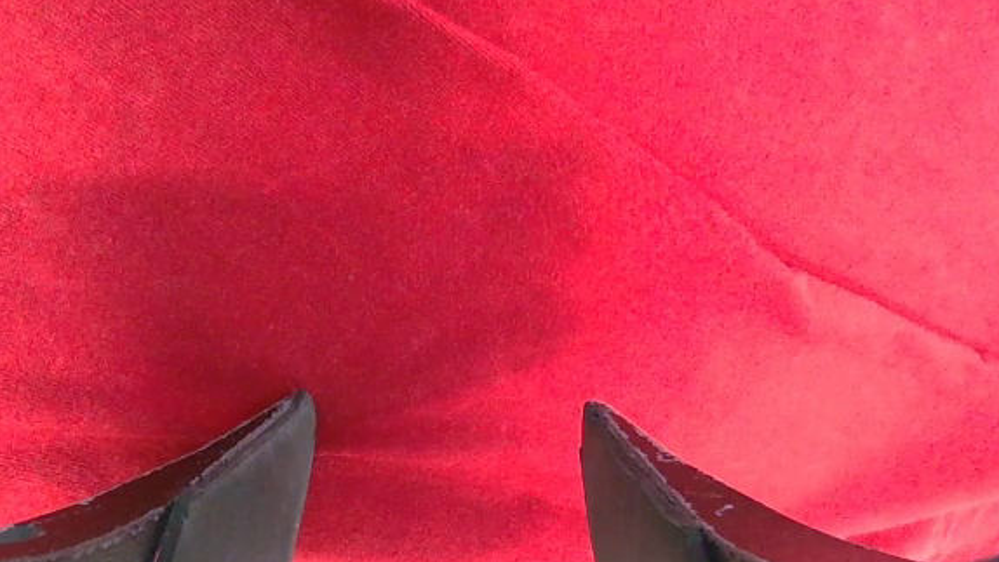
What's the distance between the gripper's fingertips and the red cloth located at [460, 173]? Reply in plain English. -> approx 5 centimeters
